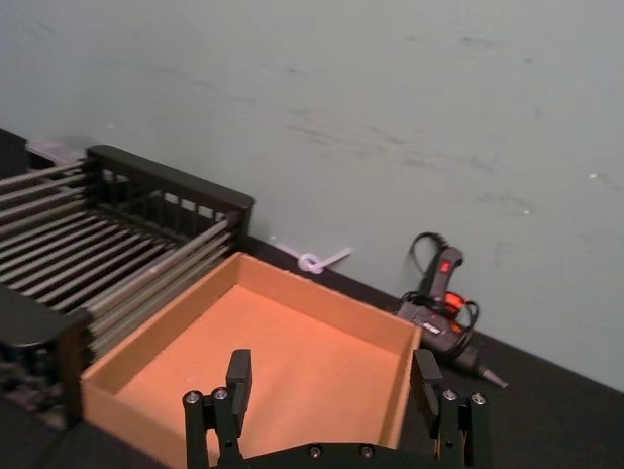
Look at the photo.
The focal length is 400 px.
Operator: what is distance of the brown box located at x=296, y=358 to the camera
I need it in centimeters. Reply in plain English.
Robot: From where the picture was taken, the brown box located at x=296, y=358 is about 35.7 centimeters away.
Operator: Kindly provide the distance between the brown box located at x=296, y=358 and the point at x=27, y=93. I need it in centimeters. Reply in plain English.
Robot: The real-world distance between the brown box located at x=296, y=358 and the point at x=27, y=93 is approximately 64.0 centimeters.
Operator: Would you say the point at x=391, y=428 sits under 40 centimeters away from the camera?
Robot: yes
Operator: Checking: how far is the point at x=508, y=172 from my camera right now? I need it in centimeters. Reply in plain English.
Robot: The distance between the lens and the point at x=508, y=172 is 37.7 centimeters.
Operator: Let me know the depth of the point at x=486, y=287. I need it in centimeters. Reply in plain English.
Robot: The distance between the lens and the point at x=486, y=287 is 42.5 centimeters.
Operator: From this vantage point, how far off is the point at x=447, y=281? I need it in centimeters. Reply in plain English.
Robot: The picture puts the point at x=447, y=281 at a depth of 39.6 centimeters.
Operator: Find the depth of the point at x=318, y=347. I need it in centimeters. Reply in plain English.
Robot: The range from the camera to the point at x=318, y=347 is 37.6 centimeters.
